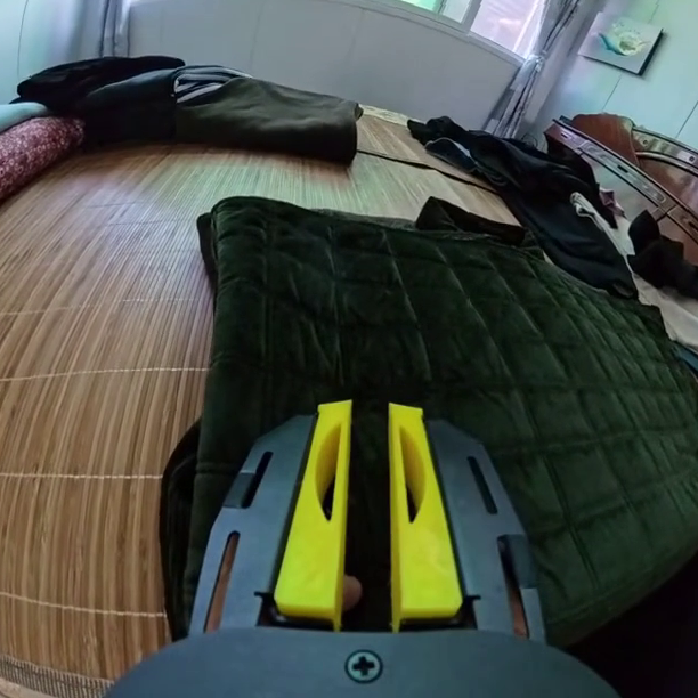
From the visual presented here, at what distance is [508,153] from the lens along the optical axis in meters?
0.762

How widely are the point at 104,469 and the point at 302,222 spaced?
25.9 centimetres

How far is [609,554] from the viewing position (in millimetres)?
141

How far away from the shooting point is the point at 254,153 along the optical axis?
1.807 feet

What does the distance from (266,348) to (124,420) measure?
109mm

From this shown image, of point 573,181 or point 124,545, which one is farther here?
point 573,181

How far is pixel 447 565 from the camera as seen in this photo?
0.059m

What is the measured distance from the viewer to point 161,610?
0.361ft

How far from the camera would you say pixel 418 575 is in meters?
0.058

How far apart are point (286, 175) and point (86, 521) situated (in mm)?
533

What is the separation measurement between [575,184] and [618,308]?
2.102ft

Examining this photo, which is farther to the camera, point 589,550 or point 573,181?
point 573,181

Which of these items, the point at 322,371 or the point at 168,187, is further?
the point at 168,187

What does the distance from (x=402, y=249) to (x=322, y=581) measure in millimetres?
314

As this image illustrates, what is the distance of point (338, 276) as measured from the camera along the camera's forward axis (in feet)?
0.847

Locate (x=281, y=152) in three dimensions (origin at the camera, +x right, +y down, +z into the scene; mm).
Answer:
(-133, -391, 576)

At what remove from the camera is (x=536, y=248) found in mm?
467

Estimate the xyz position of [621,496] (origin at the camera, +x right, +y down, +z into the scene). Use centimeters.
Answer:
(21.1, 10.3, 17.4)

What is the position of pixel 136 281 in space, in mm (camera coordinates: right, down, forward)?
(-198, -72, 267)

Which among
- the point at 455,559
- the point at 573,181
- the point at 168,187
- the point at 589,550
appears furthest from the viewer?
the point at 573,181

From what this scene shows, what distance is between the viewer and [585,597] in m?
0.121

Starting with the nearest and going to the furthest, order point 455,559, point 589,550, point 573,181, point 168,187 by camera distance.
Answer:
1. point 455,559
2. point 589,550
3. point 168,187
4. point 573,181

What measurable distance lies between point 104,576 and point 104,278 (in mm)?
264
